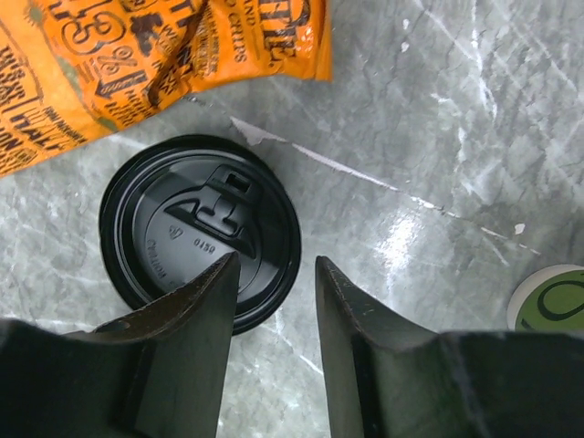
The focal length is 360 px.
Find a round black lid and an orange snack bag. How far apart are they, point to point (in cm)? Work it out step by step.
Round black lid: pixel (195, 200), depth ≈ 17.3 cm
Orange snack bag: pixel (89, 67), depth ≈ 15.1 cm
Offset in the image plane ≈ 6.8 cm
Depth offset = 17.3 - 15.1 = 2.2 cm
Straight-line distance = √(offset in the image plane² + depth offset²) = √(6.8² + 2.2²) = 7.1 cm
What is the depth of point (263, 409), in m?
0.242
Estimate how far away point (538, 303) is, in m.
0.191
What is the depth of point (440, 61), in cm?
18.5
